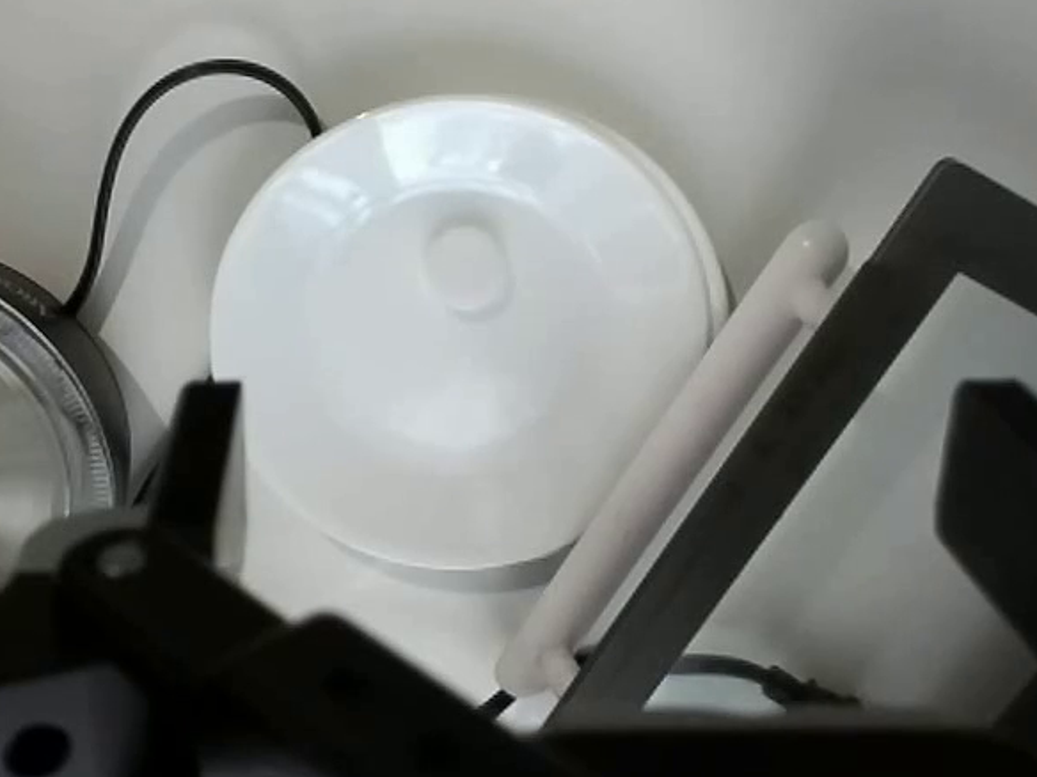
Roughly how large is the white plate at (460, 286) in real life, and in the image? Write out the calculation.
True size ≈ 17.4 cm
Opposite edges: (310, 518), (584, 121)
Apparent size = √((584 − 310)² + (518 − 121)²) = 482 px
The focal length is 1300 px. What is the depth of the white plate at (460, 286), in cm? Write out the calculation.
Distance = focal length × true size ÷ apparent size = 1300 × 17.4 ÷ 482 = 46.9 cm
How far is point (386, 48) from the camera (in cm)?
44.4
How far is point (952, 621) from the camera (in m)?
0.478
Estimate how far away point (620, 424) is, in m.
0.461
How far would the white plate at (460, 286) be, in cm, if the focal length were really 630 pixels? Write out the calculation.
Distance = focal length × true size ÷ apparent size = 630 × 17.4 ÷ 482 = 22.7 cm
